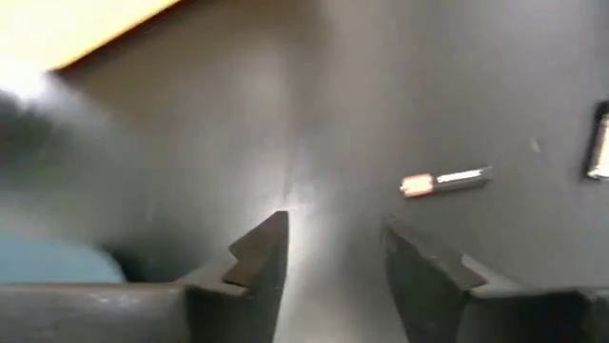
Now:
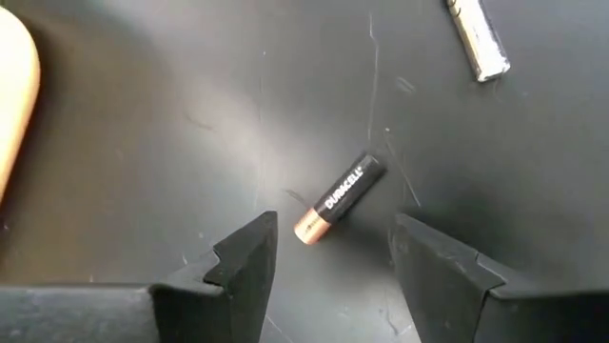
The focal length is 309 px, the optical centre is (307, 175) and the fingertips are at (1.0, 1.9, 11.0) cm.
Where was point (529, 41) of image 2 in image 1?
out of view
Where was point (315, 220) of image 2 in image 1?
[424, 183]
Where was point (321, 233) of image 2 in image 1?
[418, 194]
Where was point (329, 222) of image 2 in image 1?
[432, 190]
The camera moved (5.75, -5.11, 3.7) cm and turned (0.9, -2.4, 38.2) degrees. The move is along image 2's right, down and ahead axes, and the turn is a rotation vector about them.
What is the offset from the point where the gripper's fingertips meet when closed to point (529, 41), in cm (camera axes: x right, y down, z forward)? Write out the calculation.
In image 1: out of view, so can't triangulate
Depth ≈ 12.7 cm
Right of the camera = (x − centre x) × depth / focal length = (529 − 307) × 12.7 / 309 = 9.1 cm
Down from the camera = (y − centre y) × depth / focal length = (41 − 175) × 12.7 / 309 = -5.5 cm
From the fingertips = (right, down, depth) − fingertips = (9.1, -5.5, 12.7) − (1.0, 1.9, 11.0) = (8.1, -7.4, 1.7) cm
Between the fingers? no
